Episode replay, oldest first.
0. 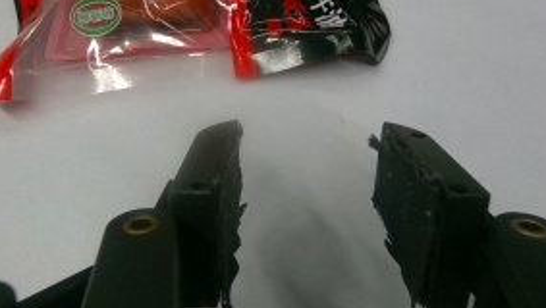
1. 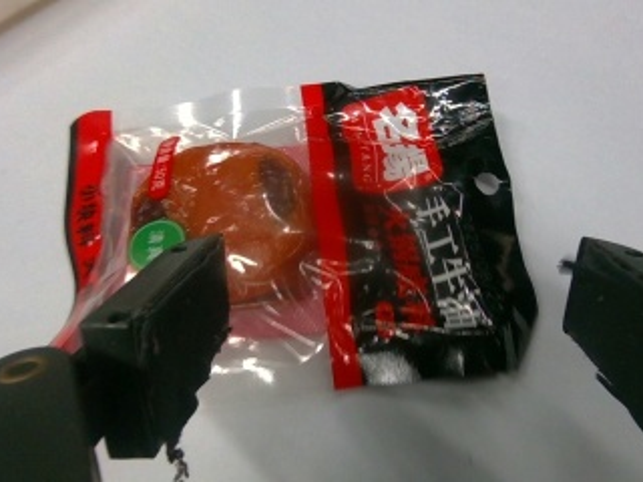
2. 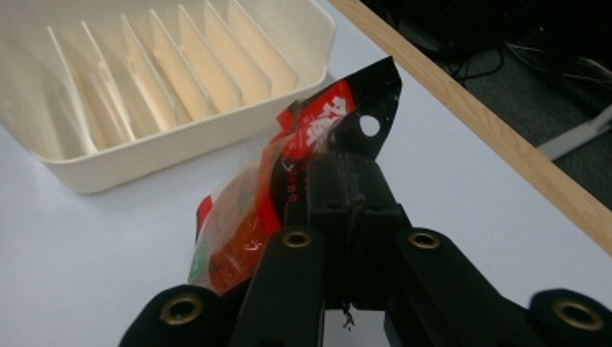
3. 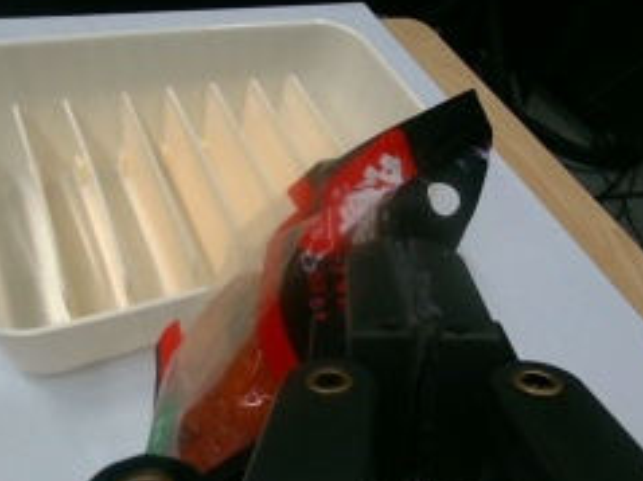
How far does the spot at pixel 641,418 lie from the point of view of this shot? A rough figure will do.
0.32 metres
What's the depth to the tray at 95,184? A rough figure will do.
0.34 metres
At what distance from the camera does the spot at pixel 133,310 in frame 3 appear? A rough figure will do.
0.25 metres
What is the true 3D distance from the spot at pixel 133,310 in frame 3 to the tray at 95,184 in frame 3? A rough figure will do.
0.12 metres
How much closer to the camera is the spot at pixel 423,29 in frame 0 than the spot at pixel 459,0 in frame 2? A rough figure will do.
1.10 metres
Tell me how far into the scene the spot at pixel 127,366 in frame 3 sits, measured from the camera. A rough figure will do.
0.29 metres
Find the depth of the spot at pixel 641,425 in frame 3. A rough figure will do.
0.32 metres
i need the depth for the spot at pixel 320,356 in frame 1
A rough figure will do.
0.13 metres
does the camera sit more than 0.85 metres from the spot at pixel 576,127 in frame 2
yes
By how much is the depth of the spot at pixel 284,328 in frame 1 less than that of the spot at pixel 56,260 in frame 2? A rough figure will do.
0.10 metres
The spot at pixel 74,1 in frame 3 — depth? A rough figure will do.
1.24 metres
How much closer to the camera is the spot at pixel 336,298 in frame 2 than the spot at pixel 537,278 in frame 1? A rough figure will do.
0.05 metres
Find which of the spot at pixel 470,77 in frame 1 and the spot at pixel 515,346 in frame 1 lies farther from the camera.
the spot at pixel 470,77 in frame 1
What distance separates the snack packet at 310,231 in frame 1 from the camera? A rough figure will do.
0.14 metres
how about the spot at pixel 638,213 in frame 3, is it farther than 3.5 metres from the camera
no
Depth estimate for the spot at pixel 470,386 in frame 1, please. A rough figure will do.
0.12 metres
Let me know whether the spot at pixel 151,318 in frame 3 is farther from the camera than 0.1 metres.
yes
